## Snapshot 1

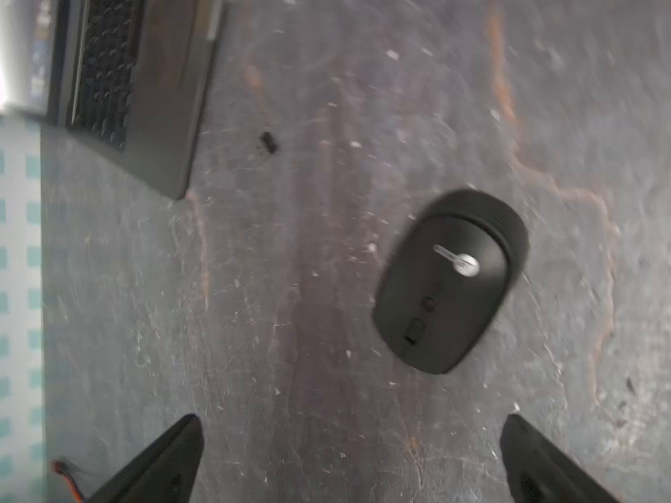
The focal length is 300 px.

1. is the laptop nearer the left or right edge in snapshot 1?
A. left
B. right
A.
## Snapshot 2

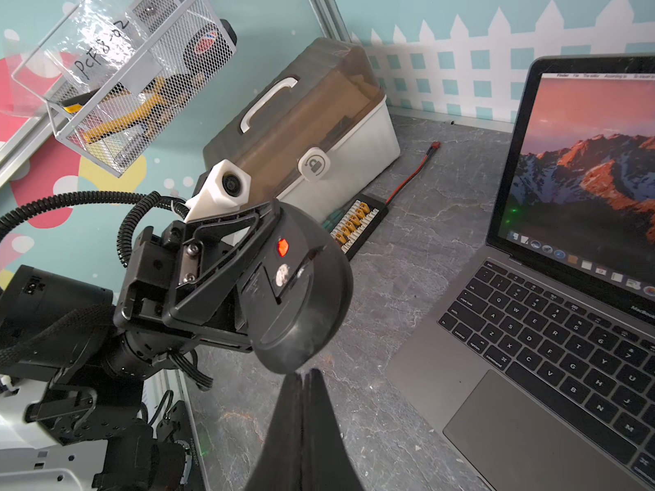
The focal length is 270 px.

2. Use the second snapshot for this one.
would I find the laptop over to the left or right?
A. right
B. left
A.
